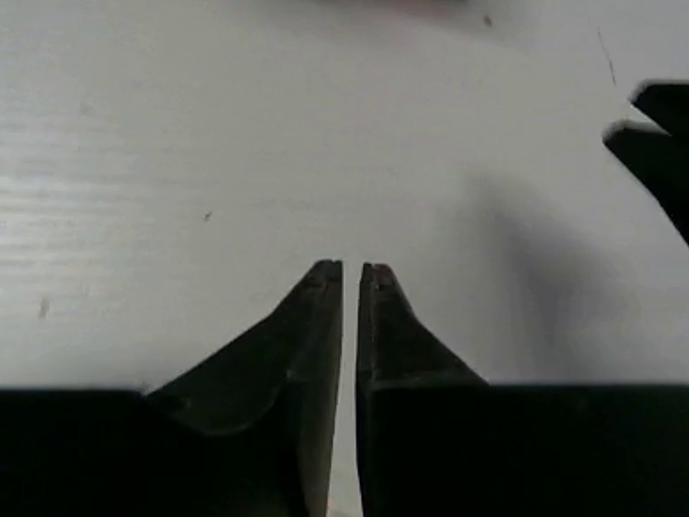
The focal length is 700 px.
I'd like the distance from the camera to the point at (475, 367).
Approx. 307 millimetres.
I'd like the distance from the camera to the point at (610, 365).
Approx. 367 millimetres.
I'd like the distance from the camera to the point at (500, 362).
Approx. 317 millimetres.
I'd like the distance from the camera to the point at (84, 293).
Approx. 214 millimetres.
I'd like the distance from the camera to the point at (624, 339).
Approx. 378 millimetres.
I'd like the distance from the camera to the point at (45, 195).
Approx. 211 millimetres.
